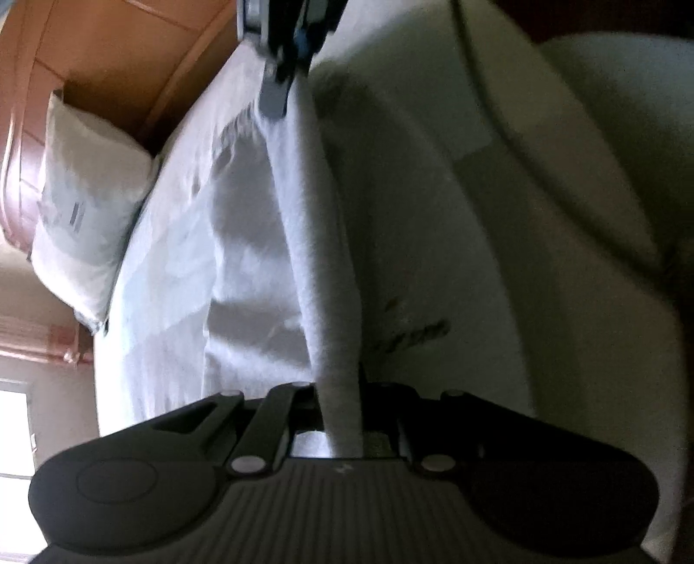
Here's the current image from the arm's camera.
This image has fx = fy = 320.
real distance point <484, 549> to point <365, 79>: 271 mm.
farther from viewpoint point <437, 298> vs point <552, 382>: Point <437, 298>.
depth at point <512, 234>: 136 mm.
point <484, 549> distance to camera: 34 mm.
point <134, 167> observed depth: 541 mm.
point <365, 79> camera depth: 211 mm.
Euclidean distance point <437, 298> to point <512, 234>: 49 mm.
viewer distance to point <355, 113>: 210 mm.
